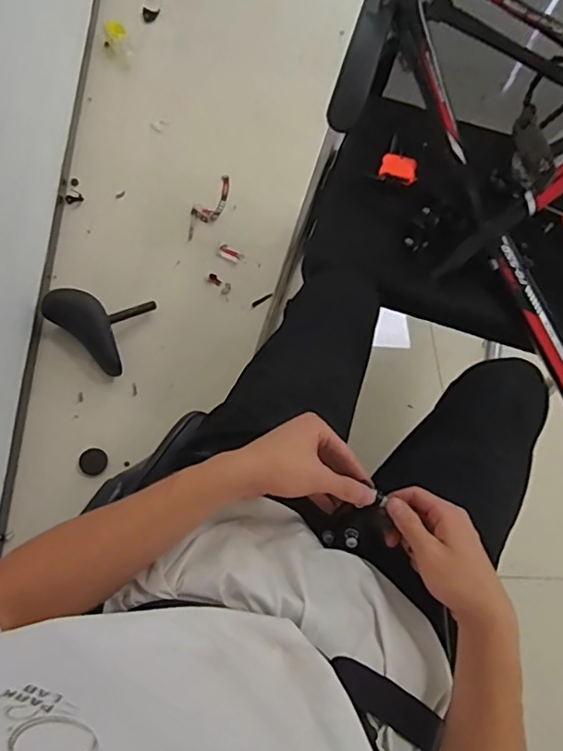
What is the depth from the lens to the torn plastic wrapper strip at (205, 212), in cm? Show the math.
Edge pixels: (227, 175), (188, 240)
Real size across the line of sight ~ 20.0 cm
Size in the image = sqrt((227 - 188)**2 + (240 - 175)**2) = 76 px
Focal length ~ 550 px
Distance from the camera = focal length * real size / size in the image = 550 * 20.0 / 76 = 144.7 cm
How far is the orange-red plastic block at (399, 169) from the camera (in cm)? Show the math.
Edge pixels: (378, 168), (416, 178)
Real size across the line of sight ~ 6.3 cm
Size in the image = sqrt((416 - 378)**2 + (178 - 168)**2) = 39 px
Distance from the camera = focal length * real size / size in the image = 550 * 6.3 / 39 = 88.8 cm
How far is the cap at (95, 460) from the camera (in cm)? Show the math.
Edge pixels: (78, 462), (108, 462)
Real size across the line of sight ~ 6.2 cm
Size in the image = 108 - 78 = 30 px
Distance from the camera = focal length * real size / size in the image = 550 * 6.2 / 30 = 113.7 cm
